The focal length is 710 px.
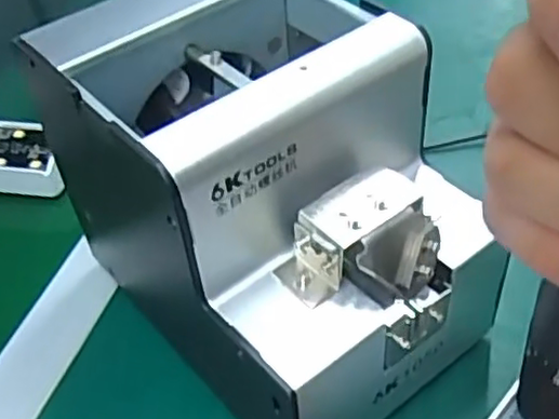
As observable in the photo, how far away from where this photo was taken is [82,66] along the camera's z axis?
11.13 inches

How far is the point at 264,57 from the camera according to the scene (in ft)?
1.140

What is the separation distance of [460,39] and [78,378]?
375 mm

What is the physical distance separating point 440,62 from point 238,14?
0.776ft

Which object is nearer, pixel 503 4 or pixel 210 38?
pixel 210 38

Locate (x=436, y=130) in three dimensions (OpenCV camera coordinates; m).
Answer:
(0.104, -0.052, 0.470)

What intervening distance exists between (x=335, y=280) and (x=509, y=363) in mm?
118

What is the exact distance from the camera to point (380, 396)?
0.298 meters

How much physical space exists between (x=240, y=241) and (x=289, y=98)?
0.065m

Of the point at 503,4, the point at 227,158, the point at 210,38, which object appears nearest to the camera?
the point at 227,158

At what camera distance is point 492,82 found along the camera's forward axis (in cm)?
17.1

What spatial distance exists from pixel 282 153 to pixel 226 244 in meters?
0.050

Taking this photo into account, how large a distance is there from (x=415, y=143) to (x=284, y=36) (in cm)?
8.6

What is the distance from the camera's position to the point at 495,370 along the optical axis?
0.334 metres

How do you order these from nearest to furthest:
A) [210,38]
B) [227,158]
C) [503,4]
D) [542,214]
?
[542,214] → [227,158] → [210,38] → [503,4]

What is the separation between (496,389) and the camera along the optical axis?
328 millimetres

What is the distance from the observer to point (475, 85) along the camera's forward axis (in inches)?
19.59

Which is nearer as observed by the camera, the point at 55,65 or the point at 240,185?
the point at 240,185

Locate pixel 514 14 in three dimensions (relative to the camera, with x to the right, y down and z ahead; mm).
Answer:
(187, -155, 568)

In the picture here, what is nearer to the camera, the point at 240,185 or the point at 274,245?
the point at 240,185

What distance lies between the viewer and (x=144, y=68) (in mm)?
304

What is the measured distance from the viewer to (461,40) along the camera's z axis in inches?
21.36

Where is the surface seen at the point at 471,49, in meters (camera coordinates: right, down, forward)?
(0.145, -0.120, 0.535)
